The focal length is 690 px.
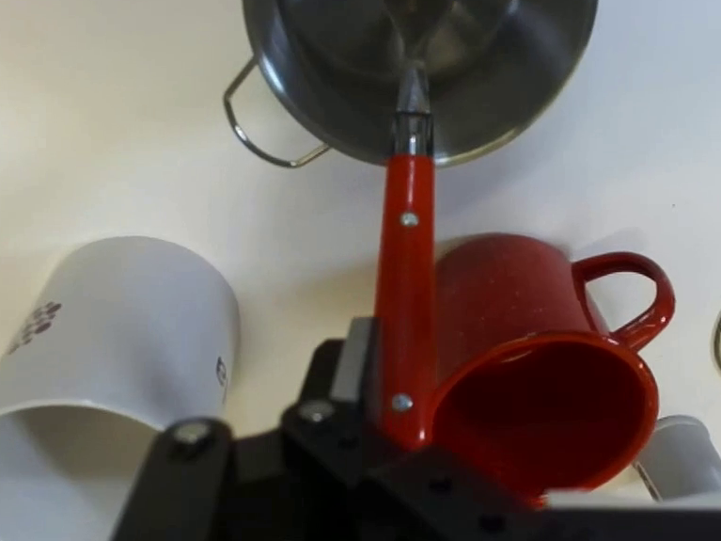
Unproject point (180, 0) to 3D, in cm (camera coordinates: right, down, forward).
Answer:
(-6.2, -9.3, 24.6)

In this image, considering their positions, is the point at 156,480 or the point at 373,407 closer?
the point at 156,480

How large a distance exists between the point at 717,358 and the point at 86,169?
309mm

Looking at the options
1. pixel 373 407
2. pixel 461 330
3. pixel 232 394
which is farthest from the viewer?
pixel 232 394

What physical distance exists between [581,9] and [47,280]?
23.9 cm

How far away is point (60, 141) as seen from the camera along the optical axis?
0.897ft

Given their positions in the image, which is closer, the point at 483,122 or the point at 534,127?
the point at 483,122

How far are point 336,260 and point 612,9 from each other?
149 mm

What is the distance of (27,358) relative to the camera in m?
0.235

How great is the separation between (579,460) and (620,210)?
0.109 metres

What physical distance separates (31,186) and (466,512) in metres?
0.249

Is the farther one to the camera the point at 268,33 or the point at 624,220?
the point at 624,220

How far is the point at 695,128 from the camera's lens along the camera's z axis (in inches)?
10.76

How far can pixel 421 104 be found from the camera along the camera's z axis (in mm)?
198

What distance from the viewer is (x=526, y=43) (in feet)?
0.655

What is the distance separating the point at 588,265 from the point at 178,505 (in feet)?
0.760

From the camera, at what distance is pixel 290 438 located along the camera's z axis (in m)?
0.114

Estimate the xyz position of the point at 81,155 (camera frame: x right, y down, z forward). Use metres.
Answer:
(-0.105, -0.044, 0.276)

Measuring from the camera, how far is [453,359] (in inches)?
9.36

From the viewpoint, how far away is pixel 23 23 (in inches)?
9.86

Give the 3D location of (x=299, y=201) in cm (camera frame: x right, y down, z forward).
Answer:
(-2.4, -2.8, 28.8)

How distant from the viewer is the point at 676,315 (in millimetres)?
326

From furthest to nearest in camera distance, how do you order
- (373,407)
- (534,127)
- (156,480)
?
(534,127)
(373,407)
(156,480)
